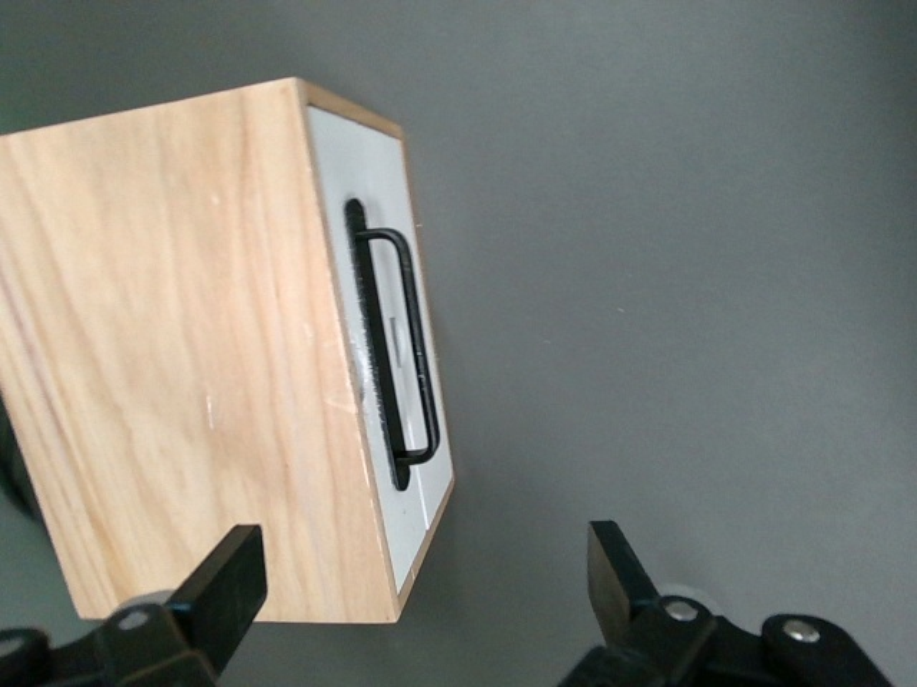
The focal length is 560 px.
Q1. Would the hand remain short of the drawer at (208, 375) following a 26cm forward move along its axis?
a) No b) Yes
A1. a

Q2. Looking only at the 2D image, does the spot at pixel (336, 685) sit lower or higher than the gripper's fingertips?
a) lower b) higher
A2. a

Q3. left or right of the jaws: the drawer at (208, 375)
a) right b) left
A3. b

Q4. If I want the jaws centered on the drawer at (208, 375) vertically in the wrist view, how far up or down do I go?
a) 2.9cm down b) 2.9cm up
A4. b

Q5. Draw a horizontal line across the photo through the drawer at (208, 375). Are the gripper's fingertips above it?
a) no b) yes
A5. a

